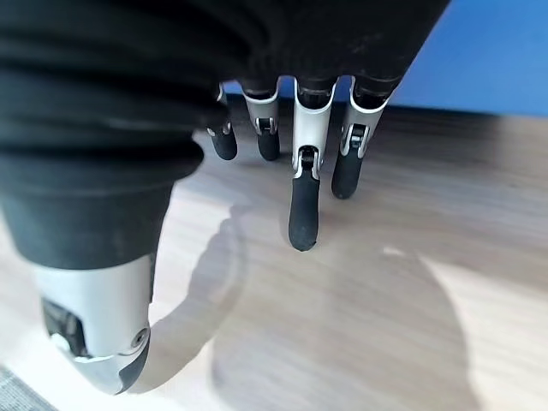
### Measured from the camera, is the spot at pixel (448, 64) farther than the spot at pixel (26, 26)? True or false?
True

### How far into the scene is the spot at pixel (243, 68), counting from the camera, in inches? Tell me briefly.
3 in, roughly.

### is the camera less than 2 in away from the spot at pixel (69, 337)
True or false?
False

### the depth at the spot at pixel (100, 374), in inches? Tell me briefly.
3 in from the camera.

### Between the spot at pixel (448, 64) and the spot at pixel (100, 374), what's the distance, in inches? Tell me briefly.
Straight line: 7 in.

